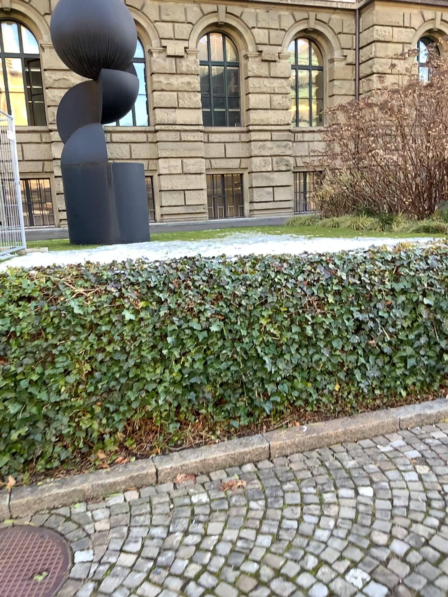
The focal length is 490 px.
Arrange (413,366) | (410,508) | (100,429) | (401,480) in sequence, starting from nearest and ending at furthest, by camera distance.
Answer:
(410,508)
(401,480)
(100,429)
(413,366)

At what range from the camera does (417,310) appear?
3.78m

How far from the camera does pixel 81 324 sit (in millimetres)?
2971

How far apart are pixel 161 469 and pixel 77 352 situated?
34.3 inches

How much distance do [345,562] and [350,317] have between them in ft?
5.81

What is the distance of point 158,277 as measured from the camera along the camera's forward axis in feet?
10.7

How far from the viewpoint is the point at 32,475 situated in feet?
9.60

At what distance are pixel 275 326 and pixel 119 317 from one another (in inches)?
42.0

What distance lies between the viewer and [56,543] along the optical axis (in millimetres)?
2467

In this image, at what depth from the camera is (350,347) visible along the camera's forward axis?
11.8ft

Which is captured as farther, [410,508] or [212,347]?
[212,347]

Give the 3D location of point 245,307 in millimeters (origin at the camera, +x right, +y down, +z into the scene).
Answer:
(149, 107, 3342)

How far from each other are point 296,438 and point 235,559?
1.12 meters

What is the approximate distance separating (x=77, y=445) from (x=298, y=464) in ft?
4.48

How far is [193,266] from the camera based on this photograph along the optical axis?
137 inches

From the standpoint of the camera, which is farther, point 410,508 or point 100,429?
point 100,429

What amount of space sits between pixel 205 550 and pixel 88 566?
1.78ft

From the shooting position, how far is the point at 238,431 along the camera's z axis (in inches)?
131

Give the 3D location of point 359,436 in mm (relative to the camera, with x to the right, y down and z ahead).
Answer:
(922, 976, 3346)

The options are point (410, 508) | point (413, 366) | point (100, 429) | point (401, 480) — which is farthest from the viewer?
point (413, 366)

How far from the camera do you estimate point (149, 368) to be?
3.11m

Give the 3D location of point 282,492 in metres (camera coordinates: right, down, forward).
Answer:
(0.33, 1.12, 2.78)
